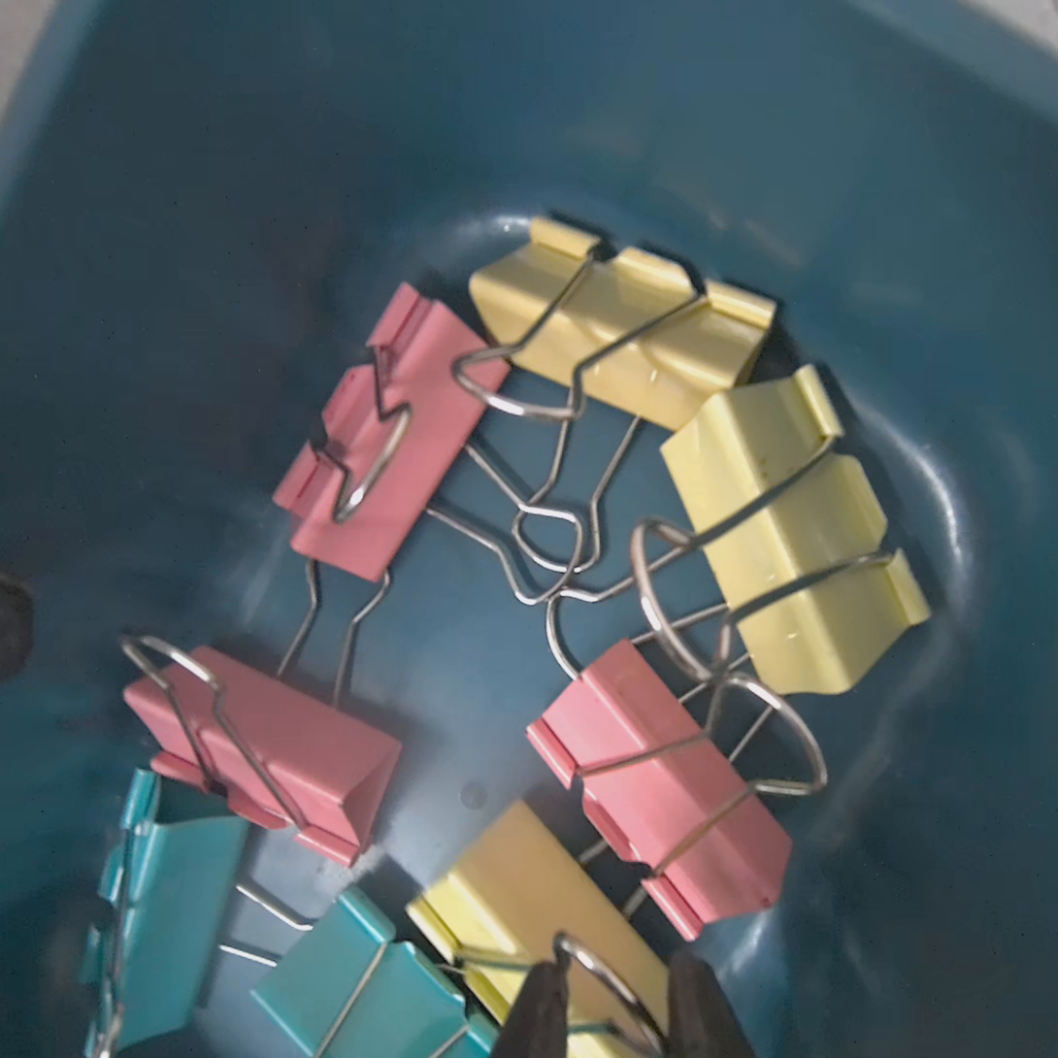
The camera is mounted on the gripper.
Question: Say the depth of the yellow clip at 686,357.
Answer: 11.0 centimeters

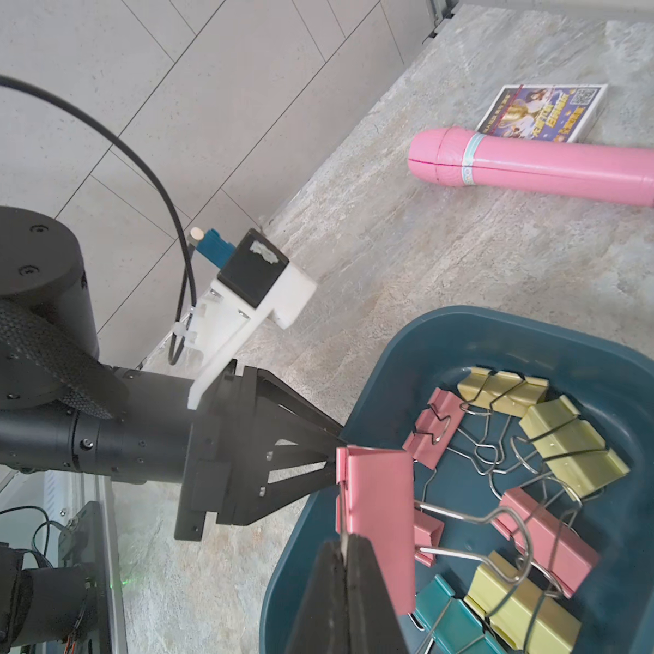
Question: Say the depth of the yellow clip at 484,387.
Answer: 24.6 centimeters

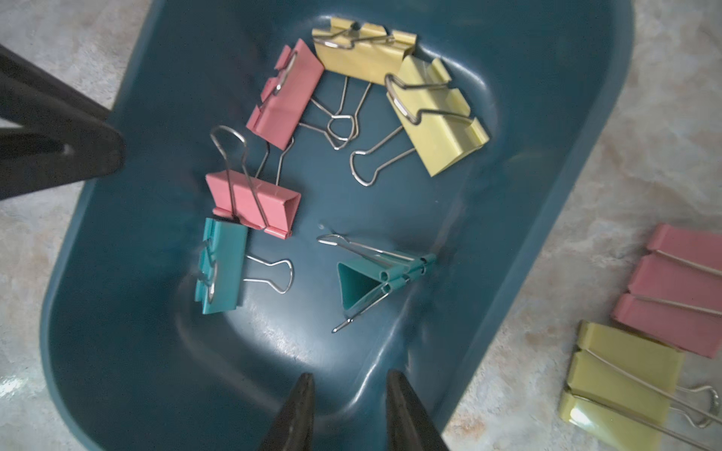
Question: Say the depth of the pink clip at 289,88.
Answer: 14.1 centimeters

